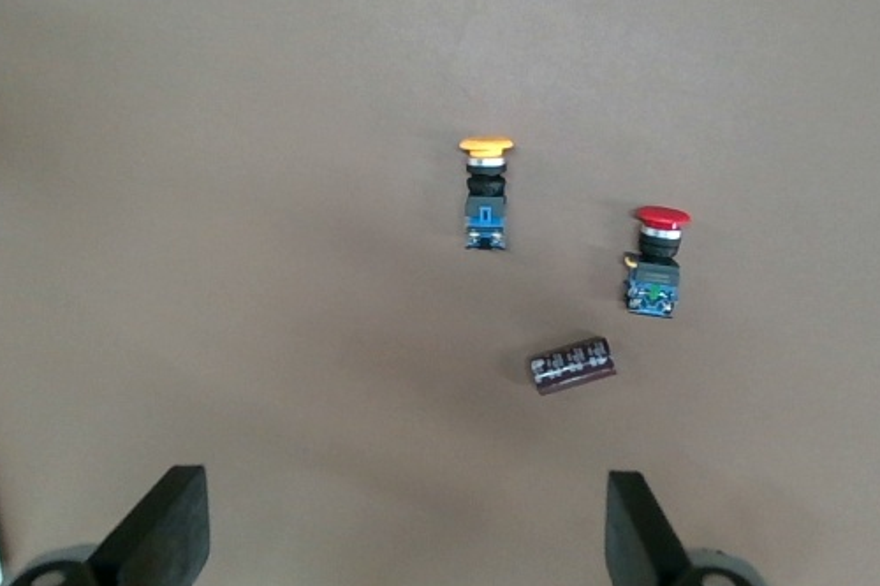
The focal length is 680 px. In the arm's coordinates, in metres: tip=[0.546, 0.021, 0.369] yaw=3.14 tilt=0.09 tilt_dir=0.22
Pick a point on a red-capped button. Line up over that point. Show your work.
Red-capped button: at (659, 219)
Going straight down, the gripper lands at: (482, 251)
Error right in the picture: about 0.130 m
Error up in the picture: about 0.027 m
Picture right, in the arm's axes = (cos(yaw), sin(yaw)) = (cos(3.14), sin(3.14)) = (-1.000, 0.002)
Picture up, in the arm's axes = (-sin(yaw), cos(yaw)) = (-0.002, -1.000)
Move = error right * picture right + error up * picture up = 0.130 * (-1.000, 0.002) + 0.027 * (-0.002, -1.000) = (-0.130, -0.027) m
Goal = tip + move = (0.546, 0.021) + (-0.130, -0.027) = (0.416, -0.006) m
Length of the move = sqrt((-0.130)^2 + (-0.027)^2) = 0.133 m
Lined up before moving (within 0.02 m)? 0.133 >= 0.02, so no
